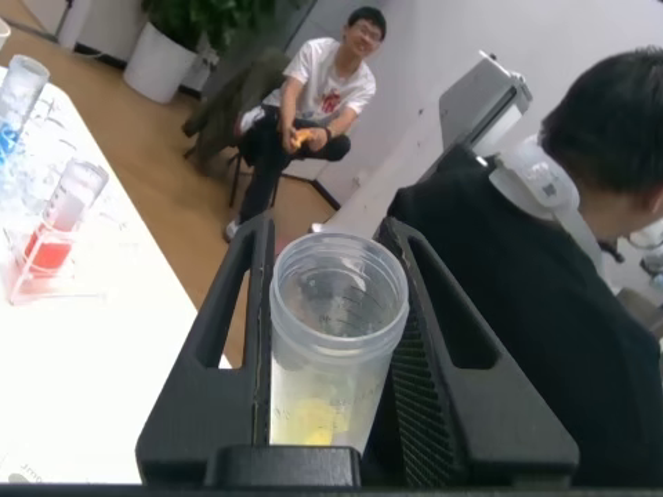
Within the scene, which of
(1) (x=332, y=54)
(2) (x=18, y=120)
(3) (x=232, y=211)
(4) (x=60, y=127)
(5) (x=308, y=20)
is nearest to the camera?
(2) (x=18, y=120)

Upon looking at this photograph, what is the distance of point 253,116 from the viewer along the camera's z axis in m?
2.168

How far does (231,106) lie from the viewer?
230.0 centimetres

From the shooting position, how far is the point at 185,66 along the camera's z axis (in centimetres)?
285.7

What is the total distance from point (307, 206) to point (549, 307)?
9.179ft

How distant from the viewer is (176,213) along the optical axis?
1.989 metres

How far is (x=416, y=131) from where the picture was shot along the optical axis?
1911 mm

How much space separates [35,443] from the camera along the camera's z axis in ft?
0.867

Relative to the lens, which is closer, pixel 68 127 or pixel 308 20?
pixel 68 127

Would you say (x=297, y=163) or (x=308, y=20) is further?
(x=297, y=163)

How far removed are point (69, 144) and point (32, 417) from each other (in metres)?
0.384

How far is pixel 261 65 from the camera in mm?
2309

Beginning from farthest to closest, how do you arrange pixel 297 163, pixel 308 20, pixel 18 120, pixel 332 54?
1. pixel 297 163
2. pixel 308 20
3. pixel 332 54
4. pixel 18 120

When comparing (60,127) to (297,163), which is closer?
(60,127)

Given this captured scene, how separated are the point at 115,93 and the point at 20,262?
2.616 m

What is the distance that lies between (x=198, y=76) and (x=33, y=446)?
3.479 m

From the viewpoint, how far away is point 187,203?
213.4 cm

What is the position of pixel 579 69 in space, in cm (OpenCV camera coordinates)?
(143.7, -104.2, 274.0)

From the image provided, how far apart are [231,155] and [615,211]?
8.838 ft

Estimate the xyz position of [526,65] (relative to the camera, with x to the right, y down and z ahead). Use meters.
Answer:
(1.202, -1.132, 2.886)

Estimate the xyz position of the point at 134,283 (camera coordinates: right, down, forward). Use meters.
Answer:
(-0.196, 0.035, 0.430)

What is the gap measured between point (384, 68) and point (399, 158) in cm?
173.6

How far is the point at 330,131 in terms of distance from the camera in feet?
7.154
